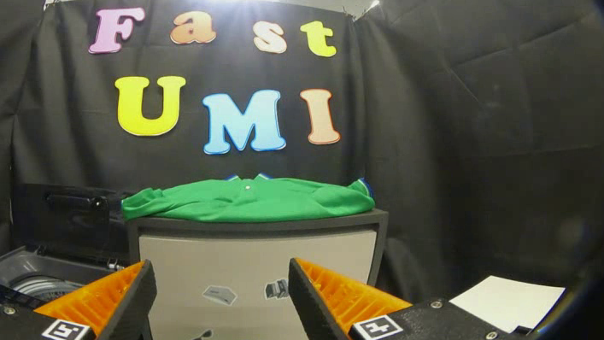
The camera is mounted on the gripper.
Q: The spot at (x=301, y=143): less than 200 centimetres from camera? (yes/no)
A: Yes.
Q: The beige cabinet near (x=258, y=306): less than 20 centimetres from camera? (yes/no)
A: No.
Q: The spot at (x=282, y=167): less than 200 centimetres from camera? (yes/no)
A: Yes.
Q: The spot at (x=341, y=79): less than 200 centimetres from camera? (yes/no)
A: Yes.
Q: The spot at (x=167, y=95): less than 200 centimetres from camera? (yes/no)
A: Yes.
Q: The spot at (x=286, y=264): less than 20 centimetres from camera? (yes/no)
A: No.
